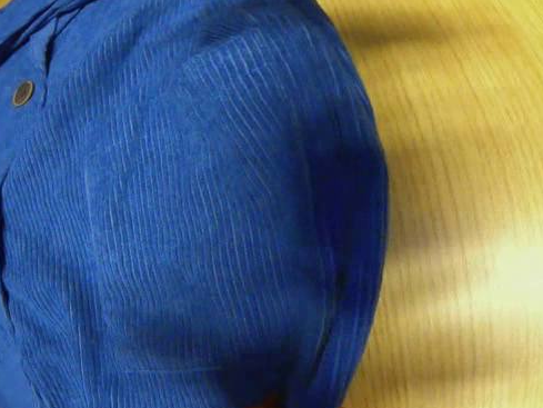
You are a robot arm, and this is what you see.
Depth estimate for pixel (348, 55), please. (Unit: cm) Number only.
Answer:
13.2
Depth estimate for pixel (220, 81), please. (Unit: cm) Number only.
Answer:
14.2
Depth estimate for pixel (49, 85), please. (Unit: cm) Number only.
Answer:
20.1
